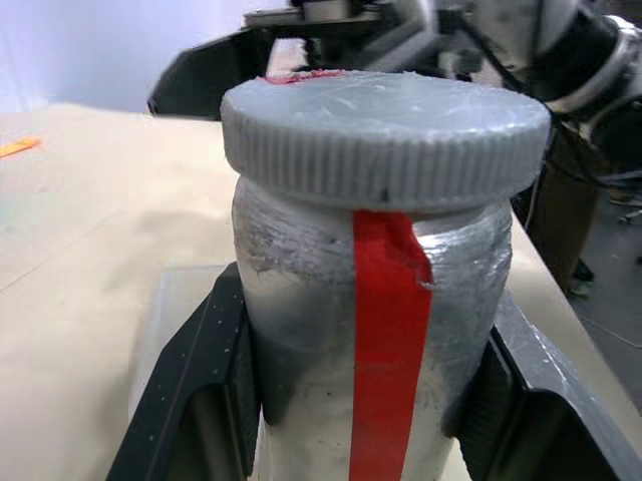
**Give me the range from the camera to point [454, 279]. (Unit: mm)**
~56 mm

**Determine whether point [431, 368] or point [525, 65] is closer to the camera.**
point [431, 368]

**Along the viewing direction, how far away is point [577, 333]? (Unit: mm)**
~281 mm

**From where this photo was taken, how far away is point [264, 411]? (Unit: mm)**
~77 mm

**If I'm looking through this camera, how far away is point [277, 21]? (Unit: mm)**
~162 mm

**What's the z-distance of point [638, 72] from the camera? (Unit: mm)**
~242 mm

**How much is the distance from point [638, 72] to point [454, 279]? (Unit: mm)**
~280 mm

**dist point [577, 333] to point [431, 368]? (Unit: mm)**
~282 mm

